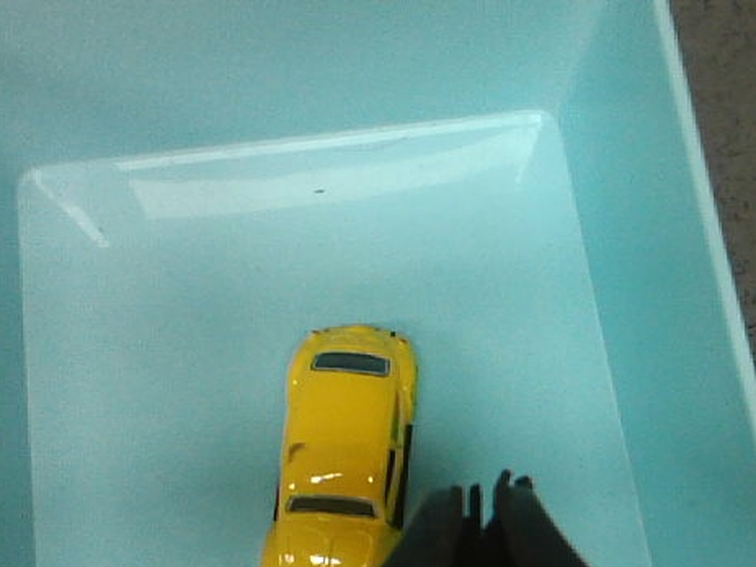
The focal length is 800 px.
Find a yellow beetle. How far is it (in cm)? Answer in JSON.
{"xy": [332, 538], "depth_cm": 26.6}
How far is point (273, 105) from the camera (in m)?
0.305
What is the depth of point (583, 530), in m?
0.304
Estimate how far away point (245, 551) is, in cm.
29.1
